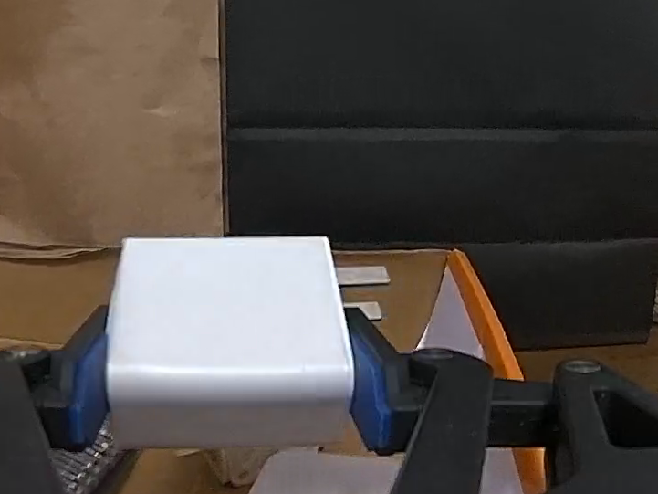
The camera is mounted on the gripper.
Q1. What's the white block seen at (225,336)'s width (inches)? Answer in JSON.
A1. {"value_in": 1.8}

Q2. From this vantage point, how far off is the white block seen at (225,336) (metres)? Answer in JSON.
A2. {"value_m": 0.124}

